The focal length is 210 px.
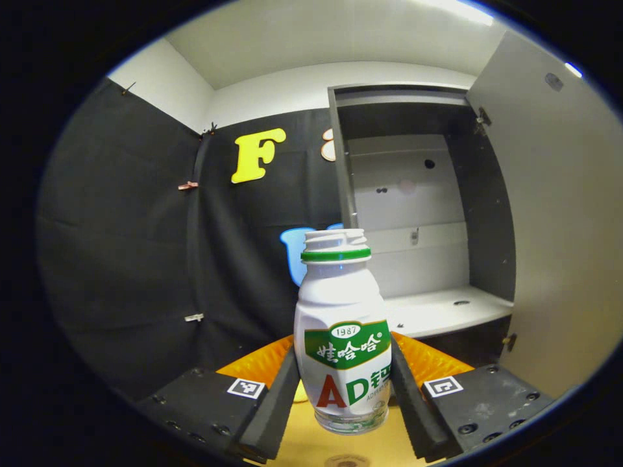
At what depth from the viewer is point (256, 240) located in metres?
0.92

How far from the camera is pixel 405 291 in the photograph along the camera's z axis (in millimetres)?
598

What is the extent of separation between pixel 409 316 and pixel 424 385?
1.404 ft

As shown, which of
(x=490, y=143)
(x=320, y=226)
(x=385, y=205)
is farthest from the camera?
(x=320, y=226)

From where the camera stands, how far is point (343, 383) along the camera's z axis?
3.21 inches

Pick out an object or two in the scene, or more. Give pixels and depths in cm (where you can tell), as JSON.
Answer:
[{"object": "yellow tabletop", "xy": [311, 447]}, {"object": "open cabinet", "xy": [409, 214], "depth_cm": 60.9}, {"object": "white bottle", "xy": [344, 337], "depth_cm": 8.6}]

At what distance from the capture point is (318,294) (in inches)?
3.85

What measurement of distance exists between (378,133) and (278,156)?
1.723 ft

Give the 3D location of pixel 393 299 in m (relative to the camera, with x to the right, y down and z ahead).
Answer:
(0.246, 0.234, 0.569)

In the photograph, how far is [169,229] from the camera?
0.84m

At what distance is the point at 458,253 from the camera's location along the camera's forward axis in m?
0.55

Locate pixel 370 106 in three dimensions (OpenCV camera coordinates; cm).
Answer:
(12.9, -35.6, 40.3)

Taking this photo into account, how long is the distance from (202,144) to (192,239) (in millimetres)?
658

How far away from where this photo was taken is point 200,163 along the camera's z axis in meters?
1.03

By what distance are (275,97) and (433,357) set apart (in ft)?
4.91

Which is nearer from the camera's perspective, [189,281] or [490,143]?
[490,143]

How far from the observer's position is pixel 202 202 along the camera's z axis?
39.01 inches

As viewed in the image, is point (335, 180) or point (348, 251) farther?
point (335, 180)
